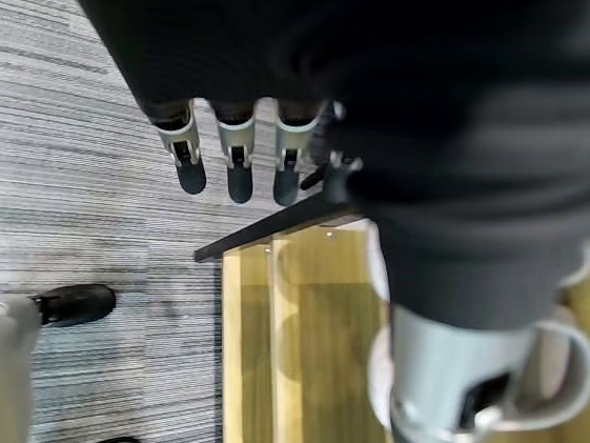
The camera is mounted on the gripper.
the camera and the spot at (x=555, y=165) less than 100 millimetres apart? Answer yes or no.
Yes.

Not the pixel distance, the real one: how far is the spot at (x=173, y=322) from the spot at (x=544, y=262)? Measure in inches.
24.5 inches.

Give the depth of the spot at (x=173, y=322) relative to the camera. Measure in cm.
59.5 centimetres.

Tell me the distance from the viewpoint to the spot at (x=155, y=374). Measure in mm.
565 millimetres.

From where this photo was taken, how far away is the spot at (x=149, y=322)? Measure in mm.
577 millimetres.

